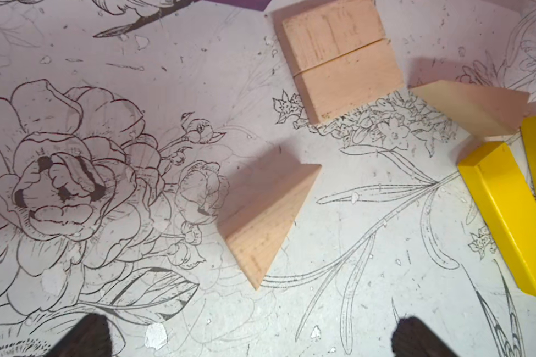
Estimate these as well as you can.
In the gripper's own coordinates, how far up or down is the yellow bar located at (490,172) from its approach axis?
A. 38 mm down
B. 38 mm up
A. 38 mm down

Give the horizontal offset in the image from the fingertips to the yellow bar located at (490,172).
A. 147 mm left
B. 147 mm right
B. 147 mm right

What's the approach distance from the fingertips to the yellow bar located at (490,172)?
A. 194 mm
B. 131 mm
B. 131 mm

